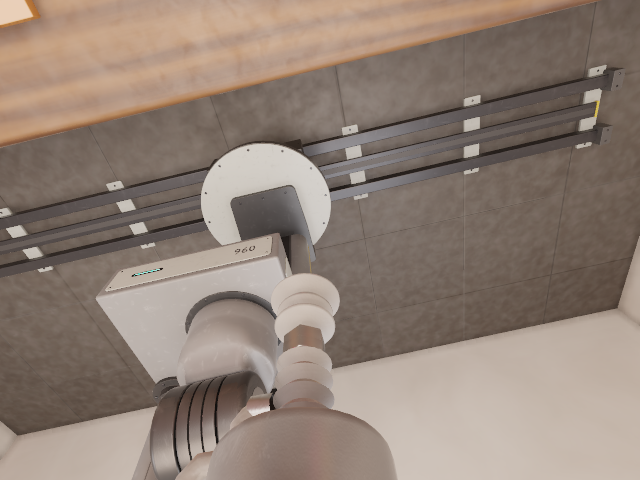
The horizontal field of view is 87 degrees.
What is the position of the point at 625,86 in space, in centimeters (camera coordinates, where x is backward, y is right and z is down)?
(-127.8, 115.9, -58.2)

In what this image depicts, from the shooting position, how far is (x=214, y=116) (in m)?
1.215

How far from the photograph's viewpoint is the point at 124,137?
122.6 cm

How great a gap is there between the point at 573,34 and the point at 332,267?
1250 mm

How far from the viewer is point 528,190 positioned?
4.798ft

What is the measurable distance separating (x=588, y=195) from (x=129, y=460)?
2.538 meters

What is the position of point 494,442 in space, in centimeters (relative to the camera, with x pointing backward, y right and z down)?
(-142.9, 74.0, 85.9)

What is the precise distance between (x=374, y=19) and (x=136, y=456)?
2.138 metres

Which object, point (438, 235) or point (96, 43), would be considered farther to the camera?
point (438, 235)

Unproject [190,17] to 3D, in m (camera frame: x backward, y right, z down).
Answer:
(-0.477, -0.183, -0.315)

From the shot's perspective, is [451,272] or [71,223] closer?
[71,223]

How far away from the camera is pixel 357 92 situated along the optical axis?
1.214 meters

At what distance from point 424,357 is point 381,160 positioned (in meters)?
1.151

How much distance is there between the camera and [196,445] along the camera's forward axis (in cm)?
36.3

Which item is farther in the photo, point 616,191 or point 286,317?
point 616,191

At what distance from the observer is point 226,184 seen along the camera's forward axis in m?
1.085

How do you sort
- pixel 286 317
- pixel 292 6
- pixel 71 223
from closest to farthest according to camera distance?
pixel 286 317, pixel 292 6, pixel 71 223

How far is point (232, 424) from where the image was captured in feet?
0.275

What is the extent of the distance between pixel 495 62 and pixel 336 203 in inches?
30.15

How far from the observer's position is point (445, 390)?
167.1cm

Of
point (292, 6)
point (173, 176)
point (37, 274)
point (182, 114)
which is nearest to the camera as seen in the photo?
point (292, 6)

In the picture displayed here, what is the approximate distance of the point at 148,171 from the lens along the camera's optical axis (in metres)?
1.293

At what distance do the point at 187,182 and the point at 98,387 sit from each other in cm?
136.8
